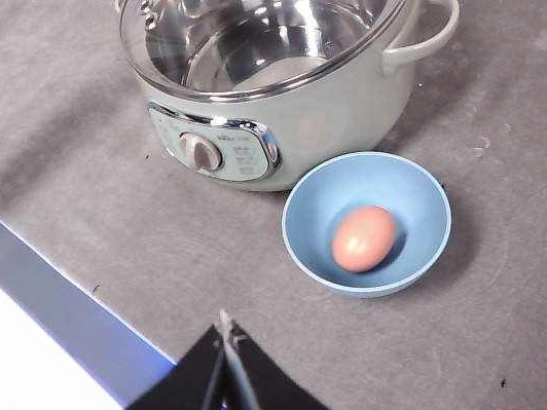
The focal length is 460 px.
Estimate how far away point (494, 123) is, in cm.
41.7
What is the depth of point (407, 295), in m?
0.368
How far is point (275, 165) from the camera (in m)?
0.380
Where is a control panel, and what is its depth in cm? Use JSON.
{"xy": [218, 152], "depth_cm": 37.8}
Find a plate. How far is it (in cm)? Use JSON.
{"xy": [424, 195], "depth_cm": 35.7}
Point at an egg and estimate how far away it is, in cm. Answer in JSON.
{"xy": [365, 238], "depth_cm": 35.6}
